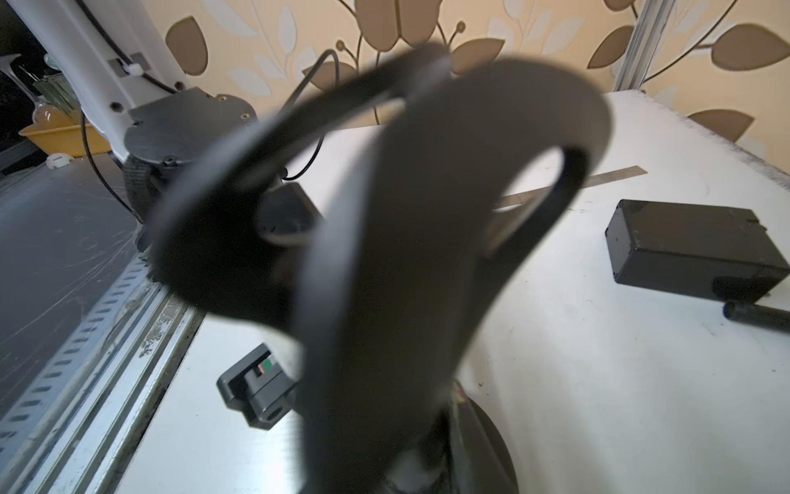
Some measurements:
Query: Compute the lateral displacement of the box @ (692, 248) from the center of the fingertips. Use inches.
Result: 9.4 inches to the right
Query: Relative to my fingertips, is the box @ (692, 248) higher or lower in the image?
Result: higher
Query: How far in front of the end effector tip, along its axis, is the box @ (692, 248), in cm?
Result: 14.1 centimeters
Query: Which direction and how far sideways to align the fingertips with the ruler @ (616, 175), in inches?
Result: 11.2 inches to the right
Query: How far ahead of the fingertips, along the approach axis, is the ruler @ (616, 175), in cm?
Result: 31.0 centimeters
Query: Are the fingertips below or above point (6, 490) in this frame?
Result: above
